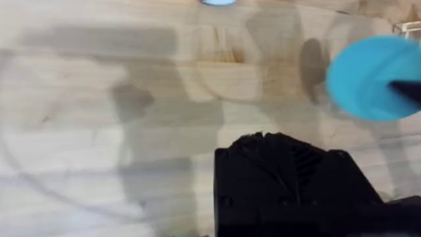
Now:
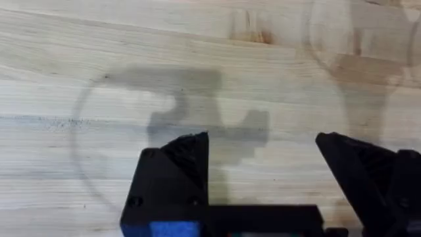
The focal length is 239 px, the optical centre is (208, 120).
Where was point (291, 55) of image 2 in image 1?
[264, 74]
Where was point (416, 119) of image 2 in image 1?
[375, 124]
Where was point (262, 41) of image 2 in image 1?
[233, 60]
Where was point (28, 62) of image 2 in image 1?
out of view
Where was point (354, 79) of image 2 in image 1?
[324, 92]
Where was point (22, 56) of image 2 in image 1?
out of view
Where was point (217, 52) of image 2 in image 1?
[183, 77]
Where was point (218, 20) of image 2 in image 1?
[182, 39]
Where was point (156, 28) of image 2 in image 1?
[106, 54]
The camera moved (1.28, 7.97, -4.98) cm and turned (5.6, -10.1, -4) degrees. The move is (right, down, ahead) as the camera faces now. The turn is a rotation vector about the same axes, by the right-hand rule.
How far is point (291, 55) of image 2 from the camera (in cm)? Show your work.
In image 1: (264, 74)
Lens distortion: small
With the camera's turn undone = (264, 74) rotated by (-5.6, 10.1, 4) degrees = (312, 102)
Shift in y = 102 − 55 = 47 px
Pixels from centre = 102 − 120 = -18 px
Depth = (focal length × move down − pixels from centre × move ahead) ÷ shift = (239 × 7.97 − (-18) × (-4.98)) ÷ 47 = (1904.83 − 89.64) ÷ 47 = 1815.19 ÷ 47 = 38.6 cm
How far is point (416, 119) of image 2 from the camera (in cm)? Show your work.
In image 1: (375, 124)
Lens distortion: small
With the camera's turn undone = (375, 124) rotated by (-5.6, 10.1, 4) degrees = (448, 165)
Shift in y = 165 − 119 = 46 px
Pixels from centre = 165 − 120 = 45 px
Depth = (focal length × move down − pixels from centre × move ahead) ÷ shift = (239 × 7.97 − 45 × (-4.98)) ÷ 46 = (1904.83 − (-224.1)) ÷ 46 = 2128.93 ÷ 46 = 46.3 cm
